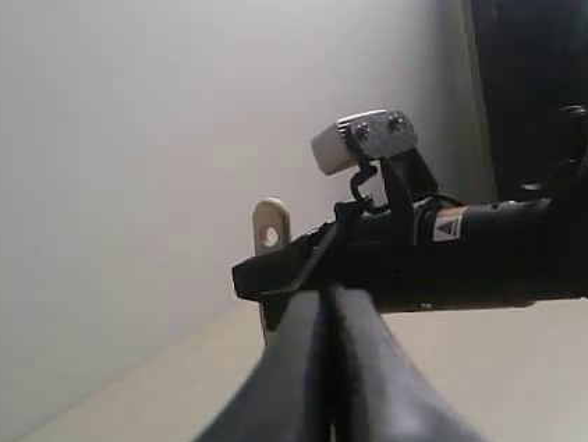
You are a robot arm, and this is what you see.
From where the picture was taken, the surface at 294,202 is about 102 cm away.
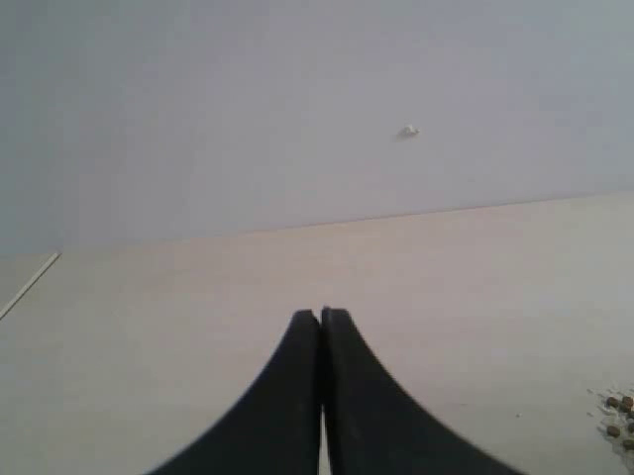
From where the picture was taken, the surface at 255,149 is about 63 cm away.
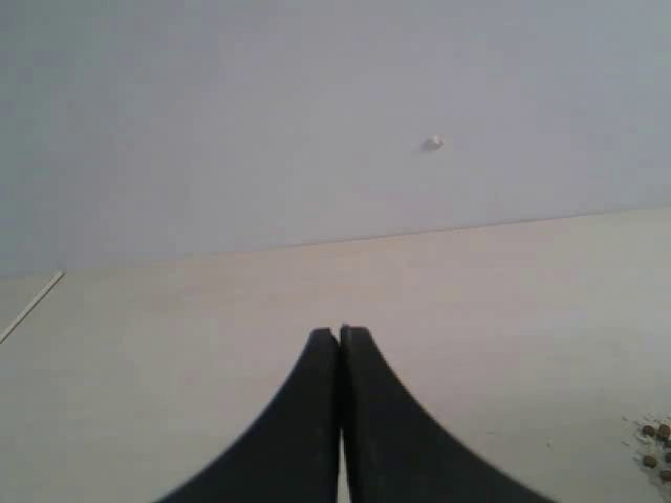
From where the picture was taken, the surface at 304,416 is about 8 cm away.
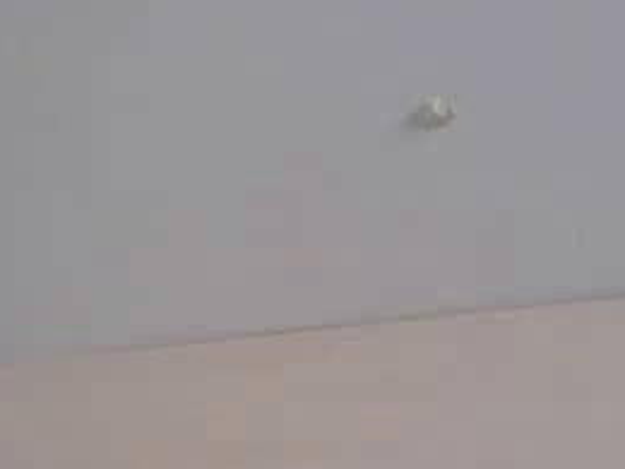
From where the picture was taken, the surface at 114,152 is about 63 cm away.
